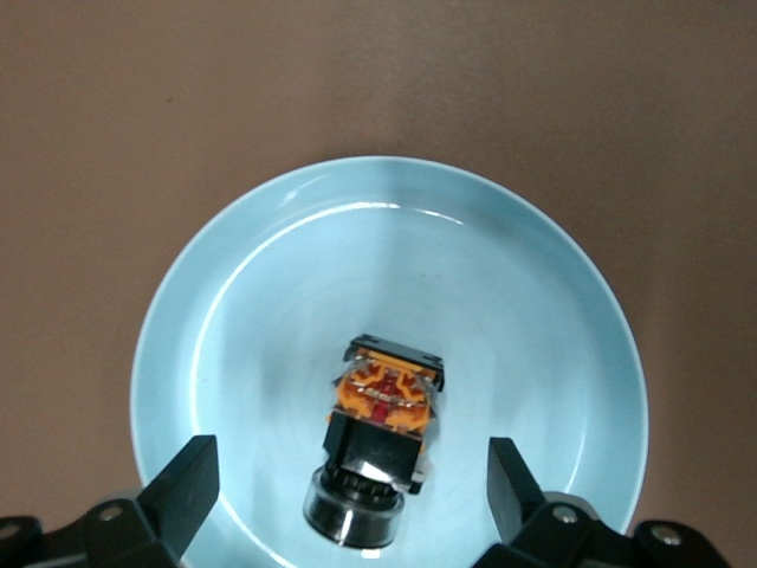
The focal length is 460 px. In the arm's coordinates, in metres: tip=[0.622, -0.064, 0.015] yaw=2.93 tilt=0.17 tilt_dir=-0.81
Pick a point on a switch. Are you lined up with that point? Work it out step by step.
Switch: at (354, 498)
Spot straight below the gripper: (353, 462)
Gap right in the image ≈ 0.003 m
Gap up in the image ≈ -0.008 m
Image right, in the arm's axes = (cos(yaw), sin(yaw)) = (cos(2.93), sin(2.93)) = (-0.978, 0.210)
Image up, in the arm's axes = (-sin(yaw), cos(yaw)) = (-0.210, -0.978)
Move = gap right * image right + gap up * image up = 0.003 * (-0.978, 0.210) + (-0.008) * (-0.210, -0.978) = (-0.001, 0.008) m
Goal = tip + move = (0.622, -0.064) + (-0.001, 0.008) = (0.621, -0.056) m
Distance to move = sqrt((-0.001)^2 + 0.008^2) = 0.008 m
Lined up (within 0.02 m)? 0.008 < 0.02, so yes
